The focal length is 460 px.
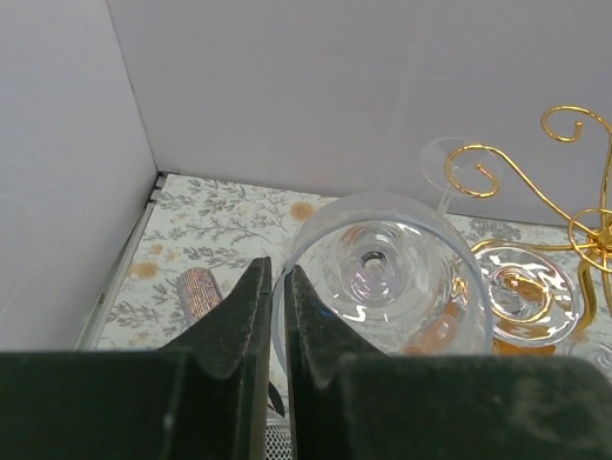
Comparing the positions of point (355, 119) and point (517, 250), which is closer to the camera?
point (517, 250)

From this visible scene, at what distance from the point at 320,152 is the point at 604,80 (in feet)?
1.222

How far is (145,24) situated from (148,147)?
8.72 inches

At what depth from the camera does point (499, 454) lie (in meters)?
0.031

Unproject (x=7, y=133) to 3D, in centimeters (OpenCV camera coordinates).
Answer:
(-29.0, -9.4, 42.8)

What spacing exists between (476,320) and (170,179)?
676 mm

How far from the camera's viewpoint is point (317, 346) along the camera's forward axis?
0.081 meters

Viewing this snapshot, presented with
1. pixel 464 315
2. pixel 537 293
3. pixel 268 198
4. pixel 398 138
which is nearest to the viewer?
pixel 464 315

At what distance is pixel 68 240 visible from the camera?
562mm

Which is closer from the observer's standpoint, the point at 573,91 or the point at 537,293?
the point at 537,293

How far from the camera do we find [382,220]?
0.595ft

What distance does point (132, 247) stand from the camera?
0.696 metres

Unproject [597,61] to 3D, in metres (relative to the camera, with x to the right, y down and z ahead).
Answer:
(0.339, -0.196, 0.542)

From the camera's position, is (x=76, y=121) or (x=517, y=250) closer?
(x=517, y=250)

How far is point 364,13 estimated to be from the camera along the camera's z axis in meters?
0.525

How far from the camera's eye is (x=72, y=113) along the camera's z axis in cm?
52.2

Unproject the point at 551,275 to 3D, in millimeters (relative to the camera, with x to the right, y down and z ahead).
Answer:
(154, 29, 297)

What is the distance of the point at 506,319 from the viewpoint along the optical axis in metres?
0.278

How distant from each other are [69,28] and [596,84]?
0.619 meters

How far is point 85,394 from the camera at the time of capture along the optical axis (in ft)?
0.103

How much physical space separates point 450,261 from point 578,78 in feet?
1.662

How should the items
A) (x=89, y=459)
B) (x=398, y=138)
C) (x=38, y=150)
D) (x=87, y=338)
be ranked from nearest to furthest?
1. (x=89, y=459)
2. (x=38, y=150)
3. (x=87, y=338)
4. (x=398, y=138)

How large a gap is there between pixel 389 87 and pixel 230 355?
577mm
